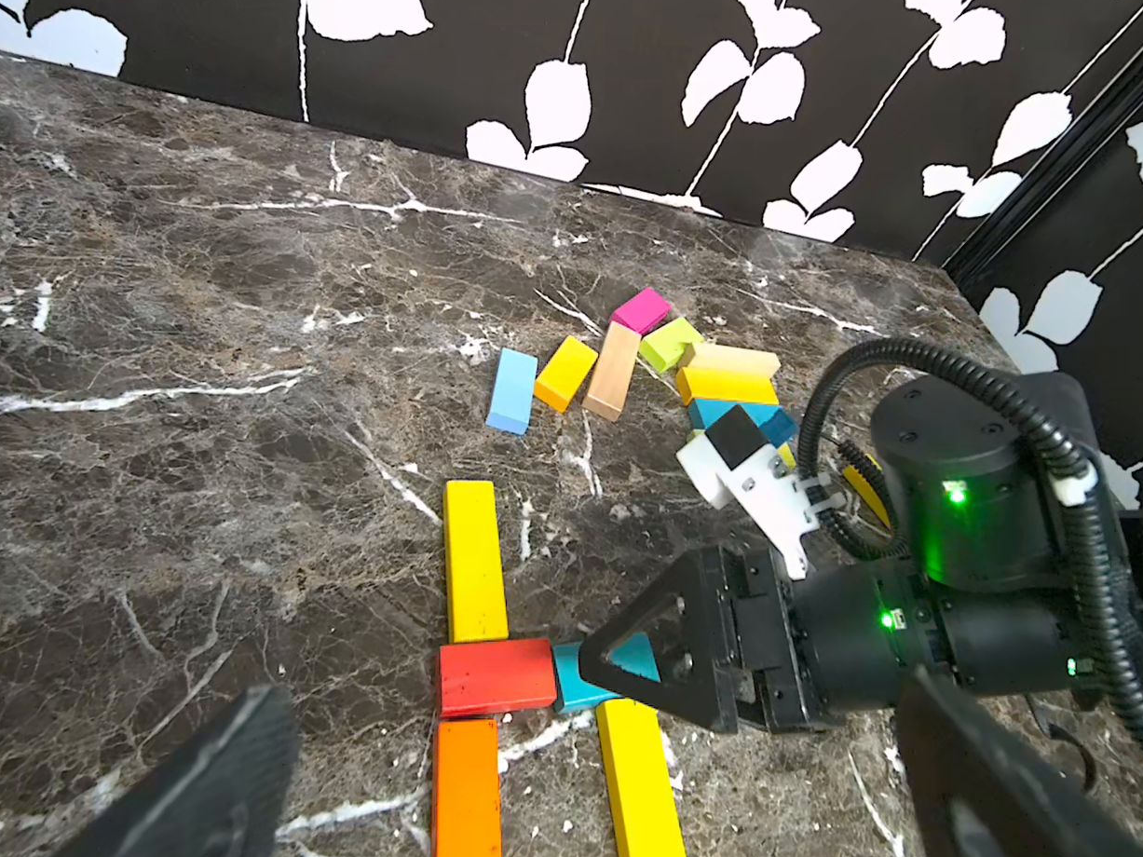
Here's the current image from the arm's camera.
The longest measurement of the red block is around 6.0 centimeters.
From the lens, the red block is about 32.2 centimeters away.
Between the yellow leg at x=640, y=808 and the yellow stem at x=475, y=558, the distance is 14.4 centimeters.
